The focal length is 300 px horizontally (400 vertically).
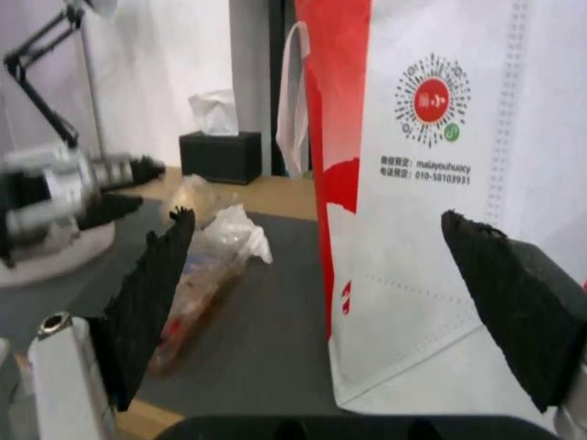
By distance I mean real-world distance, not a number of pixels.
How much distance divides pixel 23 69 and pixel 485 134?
3.838ft

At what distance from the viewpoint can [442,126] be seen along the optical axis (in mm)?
195

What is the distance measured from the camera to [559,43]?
16.6 centimetres

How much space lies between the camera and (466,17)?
0.182m

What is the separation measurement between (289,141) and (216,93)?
1.925 ft

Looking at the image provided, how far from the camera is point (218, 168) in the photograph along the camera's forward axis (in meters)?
0.830

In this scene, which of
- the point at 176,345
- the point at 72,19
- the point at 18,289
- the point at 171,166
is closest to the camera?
the point at 176,345

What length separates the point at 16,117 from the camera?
114.4 cm

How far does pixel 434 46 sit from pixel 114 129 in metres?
1.158

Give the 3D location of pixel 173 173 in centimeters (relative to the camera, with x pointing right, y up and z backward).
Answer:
(-38.1, 11.0, -94.6)

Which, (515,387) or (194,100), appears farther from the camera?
(194,100)

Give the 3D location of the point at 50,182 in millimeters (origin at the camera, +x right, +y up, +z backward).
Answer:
(-173, 20, -212)

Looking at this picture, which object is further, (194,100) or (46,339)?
(194,100)

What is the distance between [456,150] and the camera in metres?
0.193

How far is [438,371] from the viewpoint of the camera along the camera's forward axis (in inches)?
8.80

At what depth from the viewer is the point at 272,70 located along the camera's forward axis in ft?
3.194

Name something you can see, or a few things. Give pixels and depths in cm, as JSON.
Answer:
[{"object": "bag", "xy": [429, 184], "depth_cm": 20.2}]

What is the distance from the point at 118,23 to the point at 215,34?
35.8 cm
